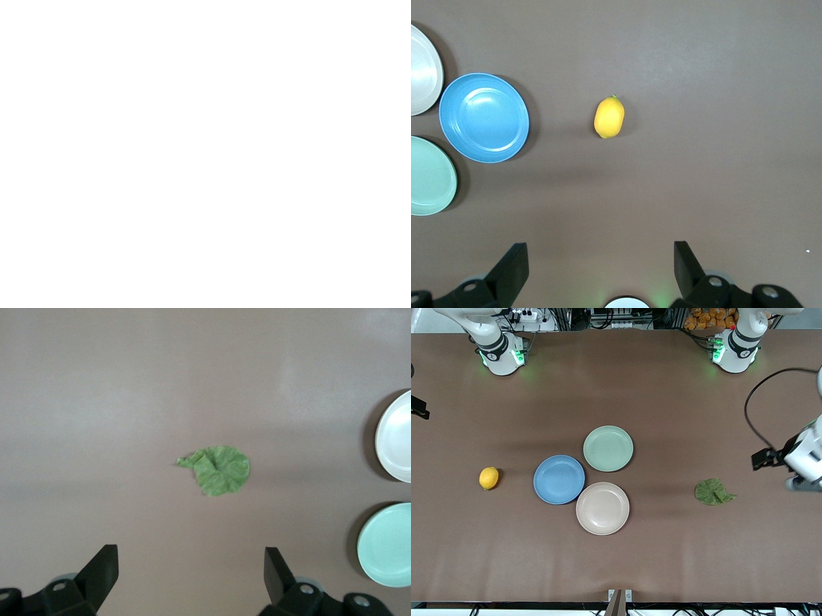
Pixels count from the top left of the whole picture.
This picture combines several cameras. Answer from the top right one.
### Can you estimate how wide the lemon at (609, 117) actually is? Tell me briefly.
The lemon at (609, 117) is roughly 5.9 cm across.

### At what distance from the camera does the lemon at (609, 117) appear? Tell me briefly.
Along the camera's viewing axis, the lemon at (609, 117) is 50.5 cm out.

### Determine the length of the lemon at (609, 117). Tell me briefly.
The span of the lemon at (609, 117) along its longest direction is 9.5 cm.

